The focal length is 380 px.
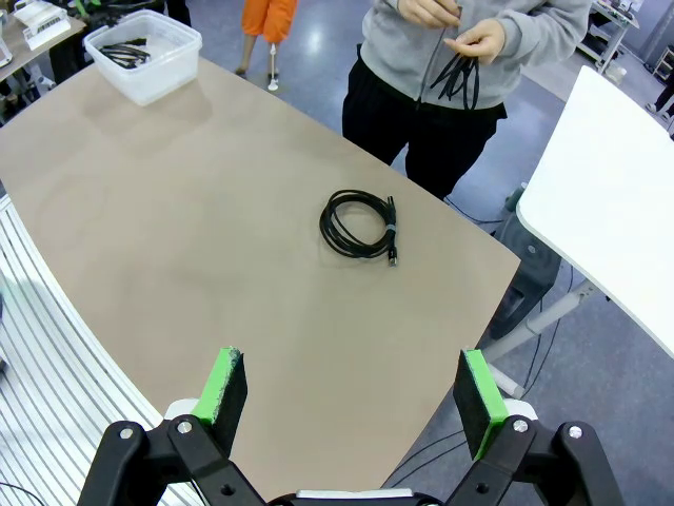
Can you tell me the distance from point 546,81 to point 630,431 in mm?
2920

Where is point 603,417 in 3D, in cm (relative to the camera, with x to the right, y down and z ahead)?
(127.1, 74.7, 139.5)

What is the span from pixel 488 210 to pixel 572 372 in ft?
3.083

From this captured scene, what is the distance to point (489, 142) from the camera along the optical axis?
86.42 inches

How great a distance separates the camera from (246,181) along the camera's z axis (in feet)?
2.211

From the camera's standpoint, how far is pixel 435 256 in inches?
25.38

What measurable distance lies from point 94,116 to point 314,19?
264.5 centimetres

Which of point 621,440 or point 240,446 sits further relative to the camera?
point 621,440

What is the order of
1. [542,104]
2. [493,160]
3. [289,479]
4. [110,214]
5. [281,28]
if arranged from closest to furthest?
1. [289,479]
2. [110,214]
3. [281,28]
4. [493,160]
5. [542,104]

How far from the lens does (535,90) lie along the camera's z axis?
8.825 ft

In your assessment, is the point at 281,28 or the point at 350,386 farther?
the point at 281,28

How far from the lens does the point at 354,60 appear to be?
8.085ft

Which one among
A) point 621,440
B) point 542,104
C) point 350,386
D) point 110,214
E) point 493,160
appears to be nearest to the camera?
point 350,386

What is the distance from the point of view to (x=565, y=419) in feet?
4.561

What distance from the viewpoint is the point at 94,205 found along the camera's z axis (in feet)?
2.002

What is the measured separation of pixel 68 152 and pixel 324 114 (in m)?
1.662

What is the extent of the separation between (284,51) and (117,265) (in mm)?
2405

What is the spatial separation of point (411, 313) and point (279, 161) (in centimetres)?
37.4

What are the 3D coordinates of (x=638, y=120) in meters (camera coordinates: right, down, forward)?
(1.197, -0.559, 1.100)

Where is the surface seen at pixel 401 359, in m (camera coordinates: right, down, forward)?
(0.095, 0.146, 0.548)

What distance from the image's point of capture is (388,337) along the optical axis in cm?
56.4

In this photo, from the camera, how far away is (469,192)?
6.405ft

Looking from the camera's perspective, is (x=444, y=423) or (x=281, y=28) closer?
(x=444, y=423)
